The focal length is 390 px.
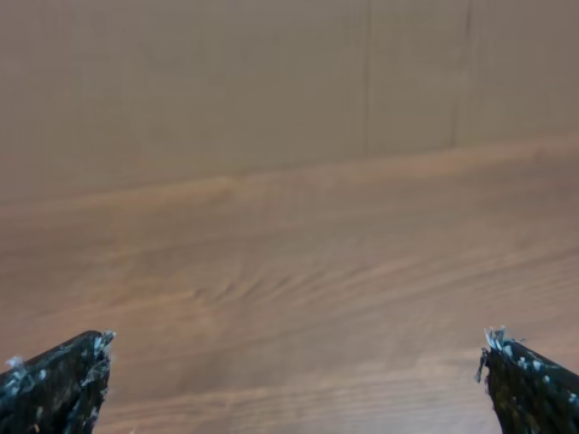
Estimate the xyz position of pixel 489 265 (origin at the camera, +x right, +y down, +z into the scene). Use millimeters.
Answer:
(208, 51, 399)

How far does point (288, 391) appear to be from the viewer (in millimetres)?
310

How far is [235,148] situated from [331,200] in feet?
0.59

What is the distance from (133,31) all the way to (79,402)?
53.8 centimetres

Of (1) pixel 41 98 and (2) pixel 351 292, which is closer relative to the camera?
(2) pixel 351 292

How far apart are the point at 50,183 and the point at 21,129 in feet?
0.29

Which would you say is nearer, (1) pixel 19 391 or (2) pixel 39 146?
(1) pixel 19 391

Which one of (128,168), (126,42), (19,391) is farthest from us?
(128,168)

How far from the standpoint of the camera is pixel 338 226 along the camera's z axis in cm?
48.6

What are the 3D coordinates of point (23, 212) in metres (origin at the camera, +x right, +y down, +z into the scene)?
(-0.394, -0.006, 0.593)

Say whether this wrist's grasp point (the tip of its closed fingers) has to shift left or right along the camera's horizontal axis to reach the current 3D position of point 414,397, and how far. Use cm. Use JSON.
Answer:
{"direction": "right", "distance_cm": 9.3}

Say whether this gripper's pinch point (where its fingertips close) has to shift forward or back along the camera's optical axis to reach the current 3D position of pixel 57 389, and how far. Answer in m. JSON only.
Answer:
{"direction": "back", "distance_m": 0.019}

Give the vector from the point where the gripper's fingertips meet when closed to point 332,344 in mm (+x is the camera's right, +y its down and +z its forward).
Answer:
(35, 77, 247)

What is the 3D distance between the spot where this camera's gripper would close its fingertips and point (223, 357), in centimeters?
27.1

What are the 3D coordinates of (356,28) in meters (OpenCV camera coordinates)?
(0.092, -0.258, 0.532)

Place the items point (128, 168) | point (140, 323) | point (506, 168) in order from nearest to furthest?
point (140, 323) < point (506, 168) < point (128, 168)

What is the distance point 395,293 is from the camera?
15.09 inches

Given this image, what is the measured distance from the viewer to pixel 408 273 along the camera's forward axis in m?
0.40

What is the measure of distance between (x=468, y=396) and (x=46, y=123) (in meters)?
0.62

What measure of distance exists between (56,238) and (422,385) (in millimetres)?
483

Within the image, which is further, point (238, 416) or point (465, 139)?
point (465, 139)

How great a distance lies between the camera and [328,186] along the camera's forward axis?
0.57 meters

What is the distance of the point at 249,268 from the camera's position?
438 mm

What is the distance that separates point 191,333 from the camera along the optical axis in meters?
0.37

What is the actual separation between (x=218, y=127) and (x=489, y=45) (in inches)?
16.28

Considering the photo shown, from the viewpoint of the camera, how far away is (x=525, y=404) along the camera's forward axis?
0.08 metres

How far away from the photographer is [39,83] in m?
0.54
